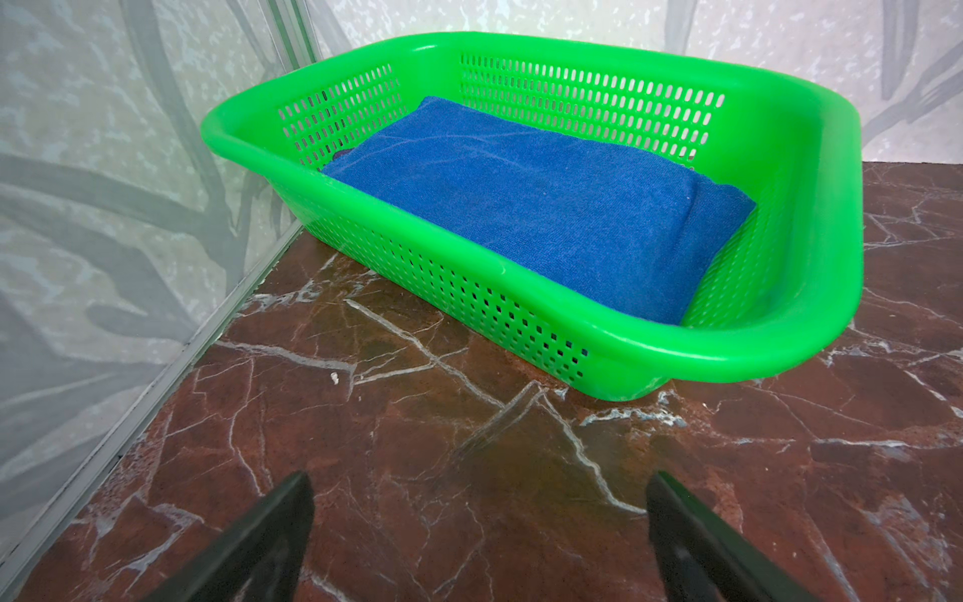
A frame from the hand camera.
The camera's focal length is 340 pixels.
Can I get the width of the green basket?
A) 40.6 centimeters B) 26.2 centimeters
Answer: B
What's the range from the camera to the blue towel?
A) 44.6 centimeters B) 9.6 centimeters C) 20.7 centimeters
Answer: C
